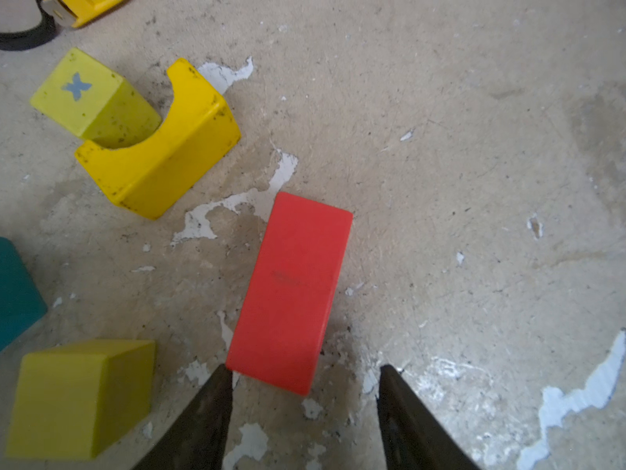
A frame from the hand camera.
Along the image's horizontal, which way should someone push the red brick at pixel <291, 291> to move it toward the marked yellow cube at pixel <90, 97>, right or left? left
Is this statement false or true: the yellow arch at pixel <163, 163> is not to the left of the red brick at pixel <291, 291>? false
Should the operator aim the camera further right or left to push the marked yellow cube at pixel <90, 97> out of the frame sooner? right
